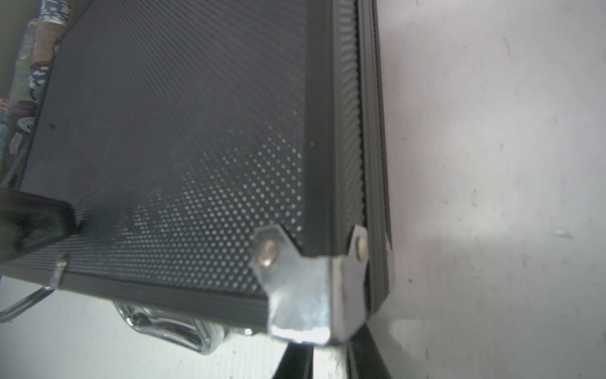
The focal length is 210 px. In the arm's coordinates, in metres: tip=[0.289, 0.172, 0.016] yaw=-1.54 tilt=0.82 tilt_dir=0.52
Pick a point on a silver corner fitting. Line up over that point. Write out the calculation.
Silver corner fitting: at (312, 287)
Going straight down, the gripper lands at: (324, 311)
Error right in the image ≈ 0.024 m (measured in the arm's xy plane; from this camera angle, the point appears left of the landing spot)
Error up in the image ≈ 0.019 m
Image right, in the arm's axes = (cos(yaw), sin(yaw)) = (cos(-1.54), sin(-1.54)) = (0.031, -1.000)
Image up, in the arm's axes = (-sin(yaw), cos(yaw)) = (1.000, 0.031)
Move = error right * image right + error up * image up = 0.024 * (0.031, -1.000) + 0.019 * (1.000, 0.031) = (0.020, -0.023) m
Goal = tip + move = (0.289, 0.172) + (0.020, -0.023) = (0.309, 0.149) m
Length of the move = sqrt(0.020^2 + (-0.023)^2) = 0.030 m
Lined up to begin with (within 0.02 m)? 0.030 >= 0.02, so no
